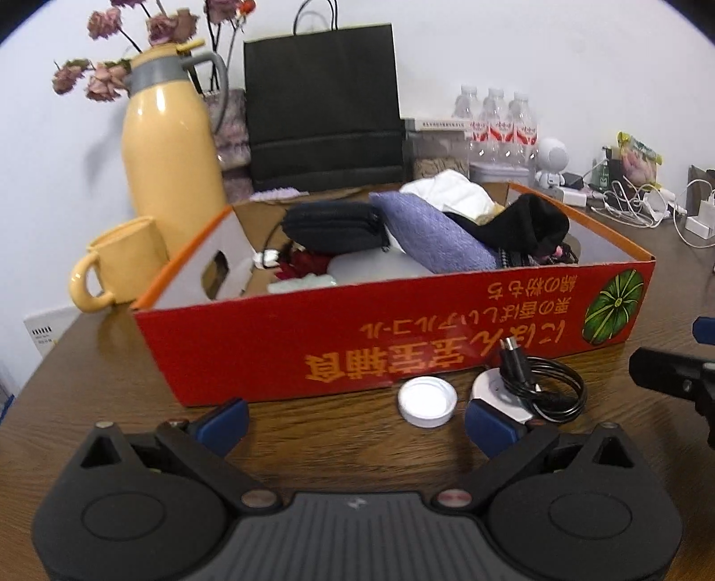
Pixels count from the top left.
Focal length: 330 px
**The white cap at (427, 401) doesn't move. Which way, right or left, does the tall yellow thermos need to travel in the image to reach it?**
Right.

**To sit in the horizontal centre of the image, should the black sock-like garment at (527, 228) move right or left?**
Left.

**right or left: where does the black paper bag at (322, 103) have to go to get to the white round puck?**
Right.

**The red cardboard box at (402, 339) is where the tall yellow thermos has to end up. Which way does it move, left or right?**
Right.

